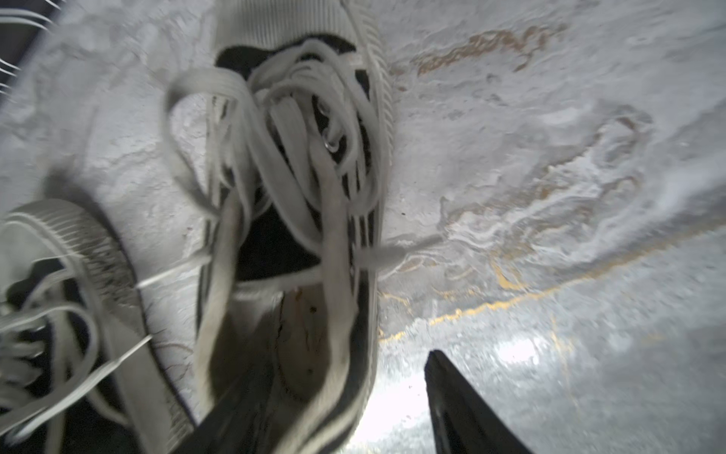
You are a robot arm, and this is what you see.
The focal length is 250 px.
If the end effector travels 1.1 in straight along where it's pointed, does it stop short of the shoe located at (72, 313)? yes
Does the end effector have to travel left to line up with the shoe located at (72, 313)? yes
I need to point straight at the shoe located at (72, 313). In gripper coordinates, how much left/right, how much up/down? left by 7.4 in and down by 1.5 in
